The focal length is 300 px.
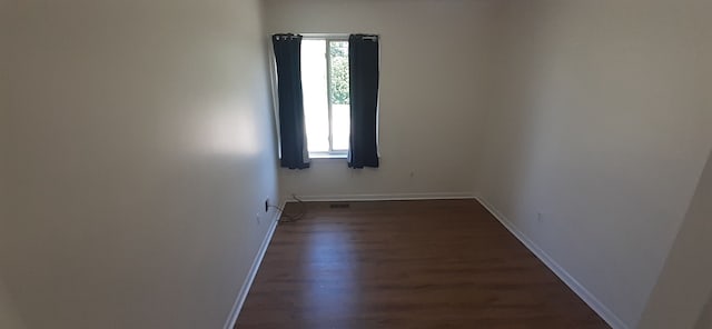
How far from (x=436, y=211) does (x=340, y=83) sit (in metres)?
2.00

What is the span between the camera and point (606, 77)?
2.08 meters

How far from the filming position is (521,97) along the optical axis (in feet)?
10.2

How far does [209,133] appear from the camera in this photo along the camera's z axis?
1.75 meters

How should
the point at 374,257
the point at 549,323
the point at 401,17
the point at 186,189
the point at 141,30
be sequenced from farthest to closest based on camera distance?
the point at 401,17 → the point at 374,257 → the point at 549,323 → the point at 186,189 → the point at 141,30

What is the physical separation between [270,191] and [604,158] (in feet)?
9.80

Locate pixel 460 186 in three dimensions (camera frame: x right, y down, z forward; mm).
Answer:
(1447, 302, 4219)

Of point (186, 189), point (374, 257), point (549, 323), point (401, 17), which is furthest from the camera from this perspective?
point (401, 17)

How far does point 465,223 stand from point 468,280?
3.56 ft

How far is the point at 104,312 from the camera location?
937 mm

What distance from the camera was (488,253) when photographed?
2.88m

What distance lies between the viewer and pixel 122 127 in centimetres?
102

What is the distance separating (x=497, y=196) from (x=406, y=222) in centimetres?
116

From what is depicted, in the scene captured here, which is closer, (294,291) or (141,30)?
(141,30)

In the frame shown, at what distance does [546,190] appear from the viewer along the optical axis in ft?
9.03

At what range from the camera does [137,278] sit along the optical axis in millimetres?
1099

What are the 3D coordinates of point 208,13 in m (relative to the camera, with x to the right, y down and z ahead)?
(-0.87, -0.89, 1.78)

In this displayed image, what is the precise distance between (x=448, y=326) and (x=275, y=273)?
56.1 inches

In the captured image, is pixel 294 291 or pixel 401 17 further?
pixel 401 17

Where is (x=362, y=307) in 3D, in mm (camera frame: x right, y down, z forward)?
(44, 1035, 2195)

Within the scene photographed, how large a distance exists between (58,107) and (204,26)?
3.74 ft

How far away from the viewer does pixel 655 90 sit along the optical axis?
177cm

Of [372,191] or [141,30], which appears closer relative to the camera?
[141,30]
